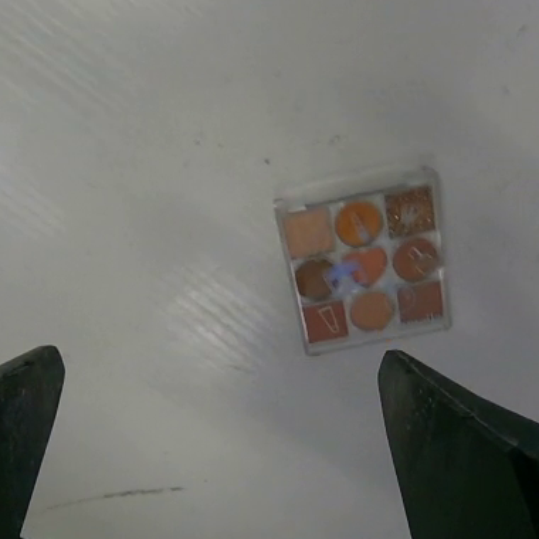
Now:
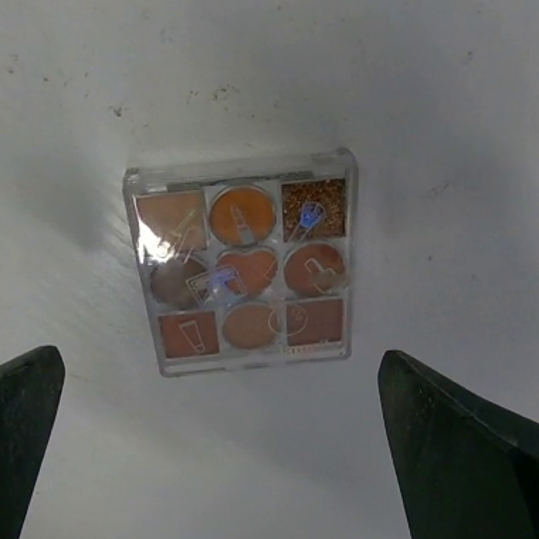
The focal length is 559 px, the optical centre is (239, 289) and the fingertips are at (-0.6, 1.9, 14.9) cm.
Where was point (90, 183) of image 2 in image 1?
[249, 211]
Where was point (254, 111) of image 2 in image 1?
[359, 147]
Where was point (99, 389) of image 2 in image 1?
[256, 375]
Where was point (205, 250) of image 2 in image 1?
[333, 252]
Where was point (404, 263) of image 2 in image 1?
[484, 247]
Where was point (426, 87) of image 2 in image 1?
[478, 115]
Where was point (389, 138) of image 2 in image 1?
[457, 154]
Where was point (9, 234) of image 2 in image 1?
[194, 254]
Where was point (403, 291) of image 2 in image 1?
[486, 271]
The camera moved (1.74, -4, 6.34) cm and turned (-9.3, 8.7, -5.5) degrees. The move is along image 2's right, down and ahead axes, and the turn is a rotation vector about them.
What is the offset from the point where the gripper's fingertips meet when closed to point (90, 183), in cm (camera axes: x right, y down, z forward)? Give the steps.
Match in image 1: (249, 211)
Lens distortion: small
Without the rotation = (249, 211) rotated by (9.3, -8.7, 5.5) degrees = (175, 112)
Parallax in x = 175 − 90 = 85 px
Pixels from centre = 175 − 239 = -64 px
Depth = (focal length × move right − pixels from centre × move ahead) / parallax = (559 × 1.74 − (-64) × 6.34) / 85 = (972.66 − (-405.76)) / 85 = 1378.42 / 85 = 16.2 cm
Right of the camera = (x − centre x) × depth / focal length = (90 − 239) × 16.2 / 559 = -4.3 cm
Down from the camera = (y − centre y) × depth / focal length = (183 − 289) × 16.2 / 559 = -3.1 cm
Offset = (right, down, depth) − fingertips = (-4.3, -3.1, 16.2) − (-0.6, 1.9, 14.9) = (-3.7, -5.0, 1.3) cm
Between the fingers? no
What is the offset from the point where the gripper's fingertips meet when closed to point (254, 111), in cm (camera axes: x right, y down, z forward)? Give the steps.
Match in image 1: (359, 147)
Lens distortion: small
Without the rotation = (359, 147) rotated by (9.3, -8.7, 5.5) degrees = (294, 59)
Parallax in y = 59 − 111 = -52 px
Pixels from centre = 59 − 289 = -230 px
Depth = (focal length × move down − pixels from centre × move ahead) / parallax = (559 × (-4) − (-230) × 6.34) / (-52) = (-2236 − (-1458.2)) / (-52) = -777.8 / (-52) = 15.0 cm
Right of the camera = (x − centre x) × depth / focal length = (254 − 239) × 15.0 / 559 = 0.4 cm
Down from the camera = (y − centre y) × depth / focal length = (111 − 289) × 15.0 / 559 = -4.8 cm
Offset = (right, down, depth) − fingertips = (0.4, -4.8, 15.0) − (-0.6, 1.9, 14.9) = (1.0, -6.7, 0.1) cm
Between the fingers? no
